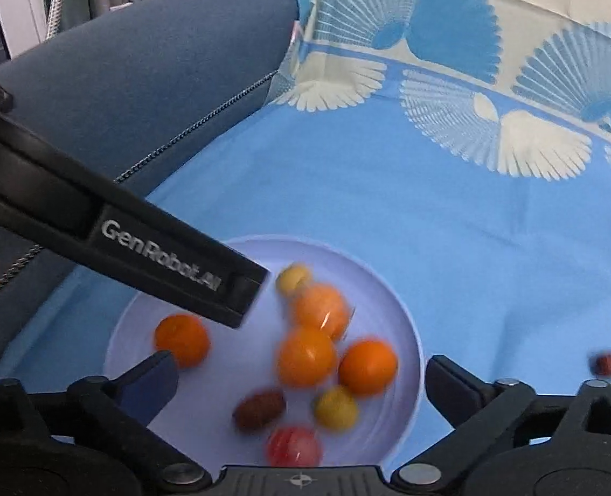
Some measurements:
Can you tell me which is farther away, the brown date located at (258,411) or point (506,402)? -> When the brown date located at (258,411) and point (506,402) are compared by camera distance, the farther is the brown date located at (258,411).
Camera-to-red fruit located at (293,446) range? -> Looking through the camera, the red fruit located at (293,446) is about 19.3 cm away.
Need to know the nearer one: point (467,430) or the dark date located at (609,363). -> Of the dark date located at (609,363) and point (467,430), the one nearer the lens is point (467,430).
How far away from the viewer does the pale lilac plate located at (405,333) sit? -> In this image, the depth of the pale lilac plate located at (405,333) is roughly 24.5 cm.
Can you see whether point (388,61) or point (198,58) is farther from the camera? -> In terms of distance to the camera, between point (388,61) and point (198,58) the larger belongs to point (388,61).
Which is at less depth: point (387,239) or point (356,294)? -> Comparing point (387,239) and point (356,294), the smaller distance from the camera belongs to point (356,294).
